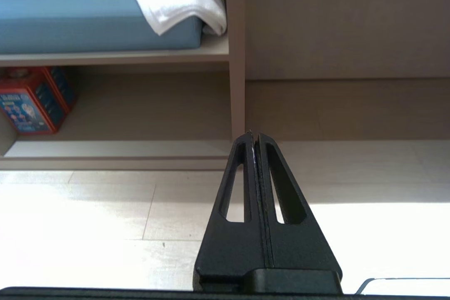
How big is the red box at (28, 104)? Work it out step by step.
Physical span ≈ 16.3 cm
Edge pixels: (7, 117), (52, 92)
Span in the image = √((52 - 7)² + (117 - 92)²) = 51 px
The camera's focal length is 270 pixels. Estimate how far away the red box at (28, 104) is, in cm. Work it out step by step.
Distance from the camera = focal length × physical span / span in the image = 270 × 16.3 / 51 = 86.3 cm
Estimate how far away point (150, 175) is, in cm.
92.2
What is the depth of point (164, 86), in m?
1.12
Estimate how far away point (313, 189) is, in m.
0.86
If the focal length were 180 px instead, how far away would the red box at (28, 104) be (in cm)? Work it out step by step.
Distance from the camera = focal length × physical span / span in the image = 180 × 16.3 / 51 = 57.5 cm
